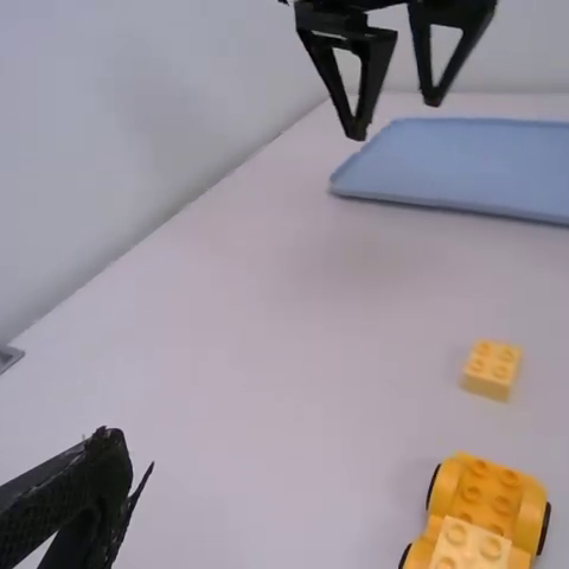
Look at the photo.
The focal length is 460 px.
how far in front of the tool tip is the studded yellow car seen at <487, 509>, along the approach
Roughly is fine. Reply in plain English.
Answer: In the gripper's forward direction, the gap from the tips to the studded yellow car seen at <487, 509> measures 10 centimetres.
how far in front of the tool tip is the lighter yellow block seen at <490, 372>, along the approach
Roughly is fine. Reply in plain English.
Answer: In the gripper's forward direction, the gap from the tips to the lighter yellow block seen at <490, 372> measures 19 centimetres.
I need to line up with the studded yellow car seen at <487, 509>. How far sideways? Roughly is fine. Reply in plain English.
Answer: The lateral move that lines the hand up with the studded yellow car seen at <487, 509> is 7 centimetres right.
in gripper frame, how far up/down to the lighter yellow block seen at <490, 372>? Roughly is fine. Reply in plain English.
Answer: The TCP, moving up or down in the gripper's own frame to center on the lighter yellow block seen at <490, 372>, needs to go 12 centimetres down.
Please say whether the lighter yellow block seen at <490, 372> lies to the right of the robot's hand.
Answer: Yep
